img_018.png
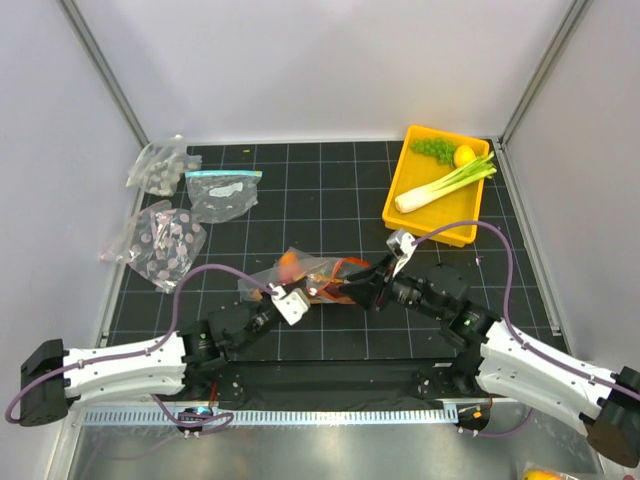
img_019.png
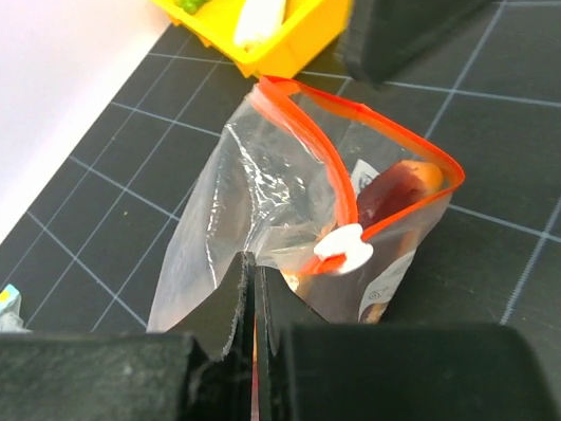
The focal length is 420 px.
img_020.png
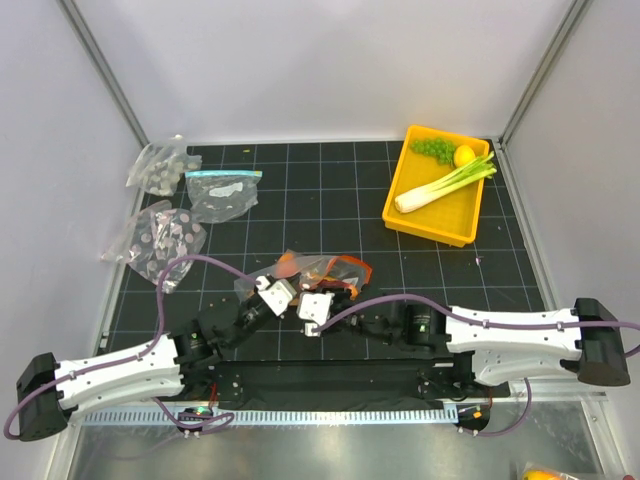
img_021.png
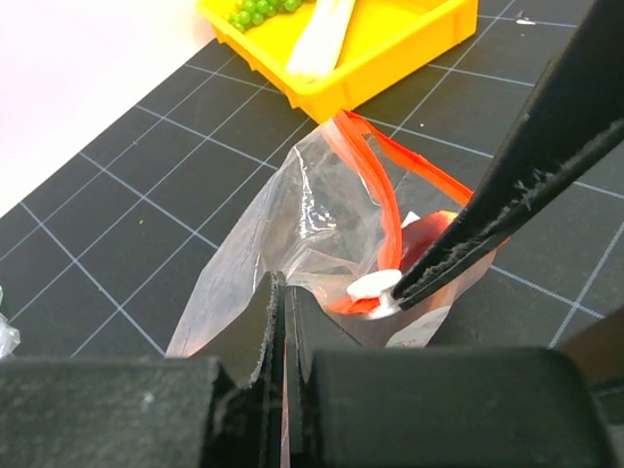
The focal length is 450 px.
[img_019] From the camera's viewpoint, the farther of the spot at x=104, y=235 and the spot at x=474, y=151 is the spot at x=104, y=235.
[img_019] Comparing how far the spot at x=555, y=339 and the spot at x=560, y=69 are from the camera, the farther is the spot at x=560, y=69.
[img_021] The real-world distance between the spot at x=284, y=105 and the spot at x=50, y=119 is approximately 331 mm.
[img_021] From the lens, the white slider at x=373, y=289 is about 124 mm away.
